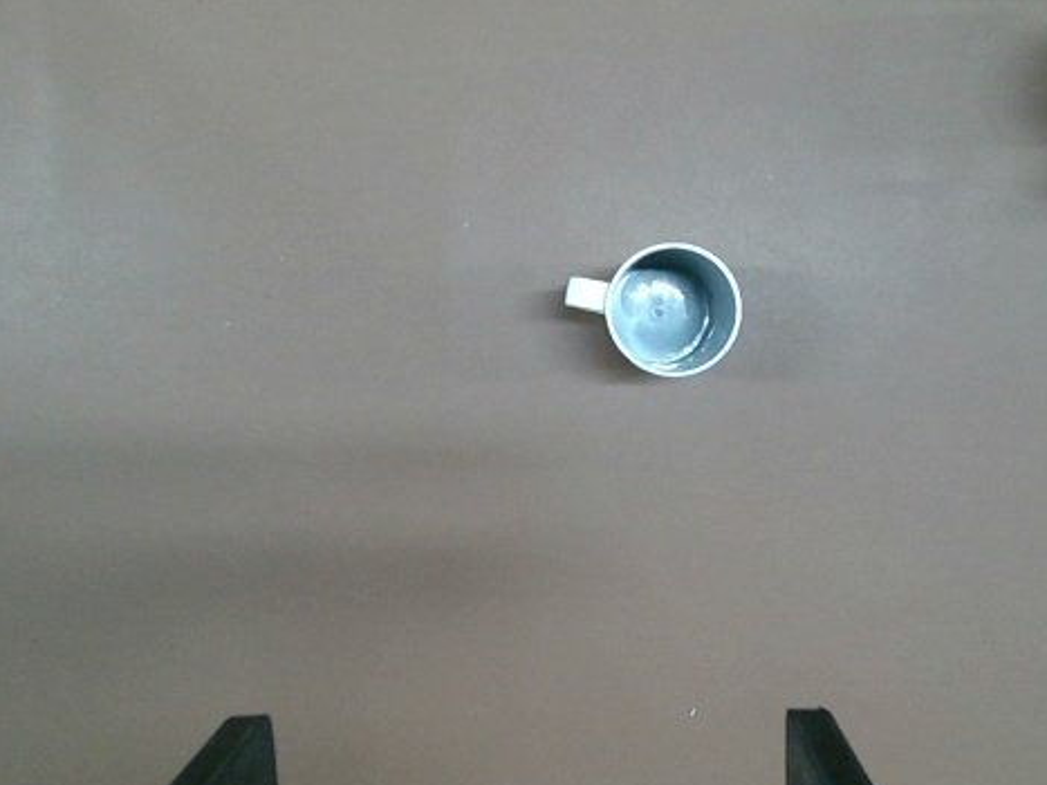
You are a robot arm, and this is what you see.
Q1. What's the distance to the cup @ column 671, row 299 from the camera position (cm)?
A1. It's roughly 59.7 cm from the lens.

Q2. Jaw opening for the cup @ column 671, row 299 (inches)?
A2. Maybe 3.6 in.

